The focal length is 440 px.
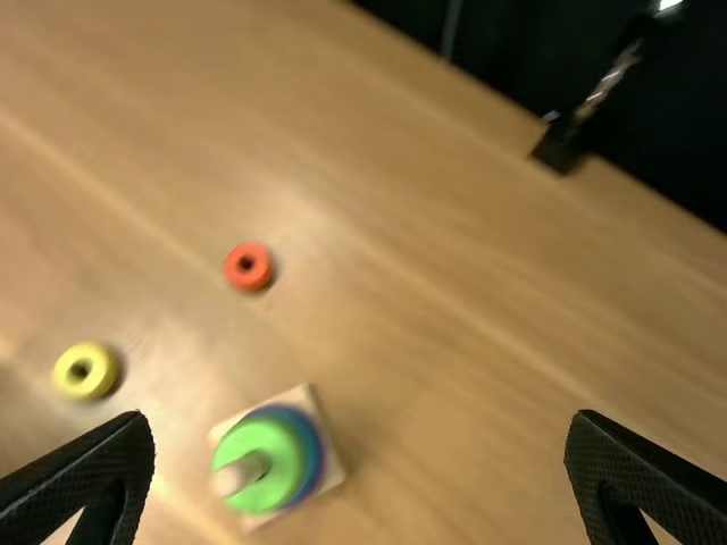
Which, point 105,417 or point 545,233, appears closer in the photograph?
point 105,417

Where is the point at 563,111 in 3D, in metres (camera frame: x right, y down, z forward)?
(0.216, -0.170, 0.455)

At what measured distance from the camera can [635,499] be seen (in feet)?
0.234

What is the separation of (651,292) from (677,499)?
17.57 inches

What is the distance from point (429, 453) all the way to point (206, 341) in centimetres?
22.0

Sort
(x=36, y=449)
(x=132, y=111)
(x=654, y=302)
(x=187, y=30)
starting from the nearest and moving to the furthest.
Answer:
(x=36, y=449) < (x=654, y=302) < (x=132, y=111) < (x=187, y=30)

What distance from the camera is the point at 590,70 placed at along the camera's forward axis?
0.521m

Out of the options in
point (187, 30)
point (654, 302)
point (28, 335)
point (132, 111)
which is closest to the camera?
point (28, 335)

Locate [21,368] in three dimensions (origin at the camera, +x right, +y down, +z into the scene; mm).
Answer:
(-292, 82, 379)

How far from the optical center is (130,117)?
1.518 feet

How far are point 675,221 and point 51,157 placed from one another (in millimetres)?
649

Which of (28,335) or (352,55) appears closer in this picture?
(28,335)

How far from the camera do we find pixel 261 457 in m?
0.257

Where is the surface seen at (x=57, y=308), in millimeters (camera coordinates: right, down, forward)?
(-272, 31, 397)

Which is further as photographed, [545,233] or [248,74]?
[248,74]

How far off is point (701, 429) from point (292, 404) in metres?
0.368

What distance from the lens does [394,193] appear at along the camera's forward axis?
451mm

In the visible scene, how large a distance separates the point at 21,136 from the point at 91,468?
511 millimetres

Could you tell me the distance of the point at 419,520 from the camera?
0.360 metres

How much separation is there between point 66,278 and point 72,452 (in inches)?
15.79

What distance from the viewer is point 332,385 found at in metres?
0.389

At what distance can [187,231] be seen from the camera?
1.401 feet

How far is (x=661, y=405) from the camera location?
400 millimetres
